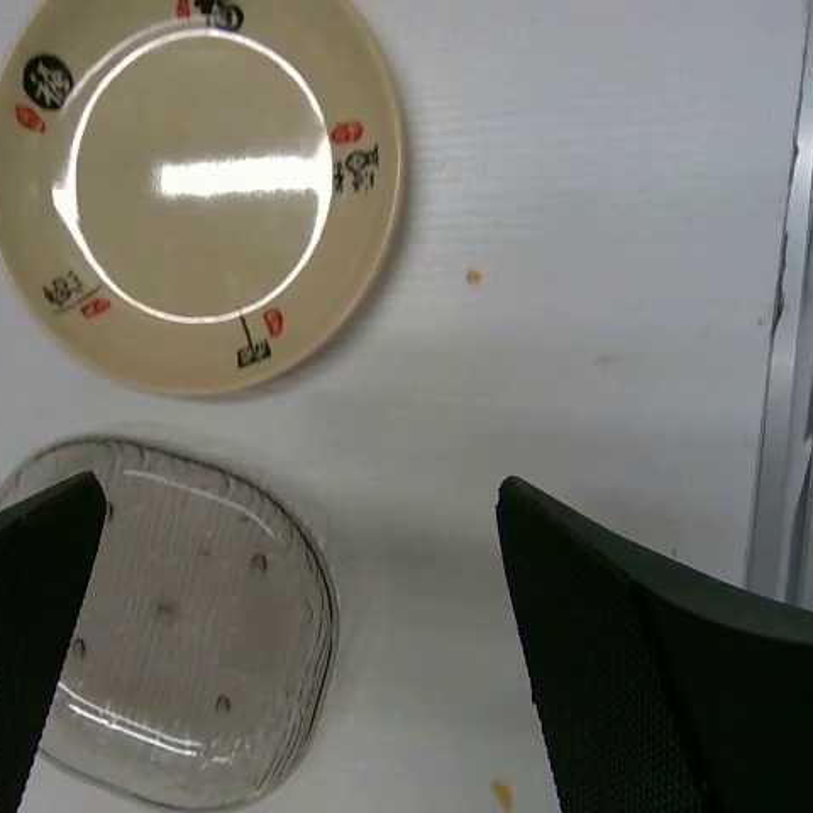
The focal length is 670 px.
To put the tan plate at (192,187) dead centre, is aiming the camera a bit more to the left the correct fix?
Yes

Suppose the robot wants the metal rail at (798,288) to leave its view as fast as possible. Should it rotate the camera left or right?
Left

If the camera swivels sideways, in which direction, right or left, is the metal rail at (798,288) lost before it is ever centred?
Left

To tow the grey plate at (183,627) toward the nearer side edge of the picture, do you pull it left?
Yes

